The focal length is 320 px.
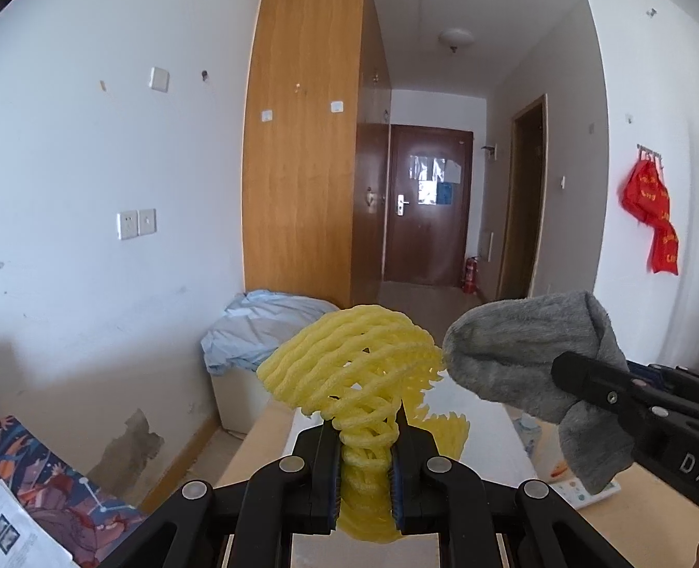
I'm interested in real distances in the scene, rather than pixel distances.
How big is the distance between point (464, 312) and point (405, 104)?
2661mm

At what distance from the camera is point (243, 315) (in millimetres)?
1466

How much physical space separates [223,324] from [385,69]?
2.563 meters

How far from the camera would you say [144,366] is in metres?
0.925

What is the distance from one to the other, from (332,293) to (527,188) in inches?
81.15

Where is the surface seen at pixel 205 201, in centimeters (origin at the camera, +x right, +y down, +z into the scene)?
(-62.4, -36.9, 125.8)

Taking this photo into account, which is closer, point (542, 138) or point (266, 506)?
point (266, 506)

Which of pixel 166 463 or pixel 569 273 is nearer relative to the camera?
pixel 166 463

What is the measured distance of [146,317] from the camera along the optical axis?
0.945m

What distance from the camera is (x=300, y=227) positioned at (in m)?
1.573

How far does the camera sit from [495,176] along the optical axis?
10.326ft

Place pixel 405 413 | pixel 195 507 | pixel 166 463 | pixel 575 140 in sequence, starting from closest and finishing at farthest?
pixel 195 507
pixel 405 413
pixel 166 463
pixel 575 140

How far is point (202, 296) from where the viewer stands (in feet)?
4.253

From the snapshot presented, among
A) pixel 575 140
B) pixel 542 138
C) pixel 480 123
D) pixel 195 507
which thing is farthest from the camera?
pixel 480 123

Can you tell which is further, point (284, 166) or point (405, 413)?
point (284, 166)

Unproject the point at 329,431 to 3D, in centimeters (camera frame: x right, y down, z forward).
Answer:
(-0.6, 4.3, 8.6)

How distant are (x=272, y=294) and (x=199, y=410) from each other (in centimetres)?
70.3

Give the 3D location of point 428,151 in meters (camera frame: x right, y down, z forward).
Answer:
(0.961, -1.679, 3.655)

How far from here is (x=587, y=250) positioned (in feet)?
4.422

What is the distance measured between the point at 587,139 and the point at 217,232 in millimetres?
2001

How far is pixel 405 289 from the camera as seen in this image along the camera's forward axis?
3788 mm

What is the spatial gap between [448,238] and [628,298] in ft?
8.967

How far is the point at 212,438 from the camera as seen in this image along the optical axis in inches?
51.62
